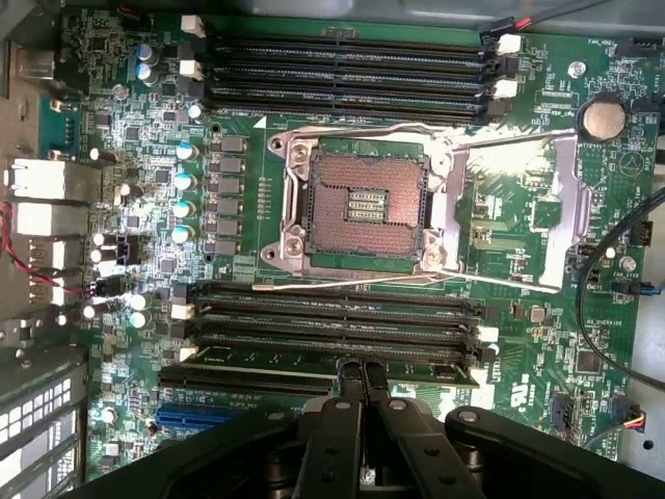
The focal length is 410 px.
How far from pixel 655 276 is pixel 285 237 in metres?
0.189

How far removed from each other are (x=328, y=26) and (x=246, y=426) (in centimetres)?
18.8

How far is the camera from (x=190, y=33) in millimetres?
205

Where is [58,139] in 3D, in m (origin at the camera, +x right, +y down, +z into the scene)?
(-0.137, -0.057, 0.203)

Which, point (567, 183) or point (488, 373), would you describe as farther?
point (488, 373)

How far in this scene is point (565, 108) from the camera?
202 millimetres

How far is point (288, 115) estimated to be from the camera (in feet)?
0.681

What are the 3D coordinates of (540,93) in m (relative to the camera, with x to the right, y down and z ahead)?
(0.104, -0.080, 0.202)

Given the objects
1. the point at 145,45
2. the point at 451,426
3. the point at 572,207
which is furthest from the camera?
the point at 145,45

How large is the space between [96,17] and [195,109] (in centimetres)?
7.4

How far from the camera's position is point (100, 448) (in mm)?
221

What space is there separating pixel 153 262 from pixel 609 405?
0.822ft

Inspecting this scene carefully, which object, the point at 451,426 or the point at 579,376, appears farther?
the point at 579,376

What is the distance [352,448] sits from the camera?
0.085 m

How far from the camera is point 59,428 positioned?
0.660 feet

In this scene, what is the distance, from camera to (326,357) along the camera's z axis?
21.1 centimetres

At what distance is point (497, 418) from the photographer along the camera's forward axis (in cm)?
10.1
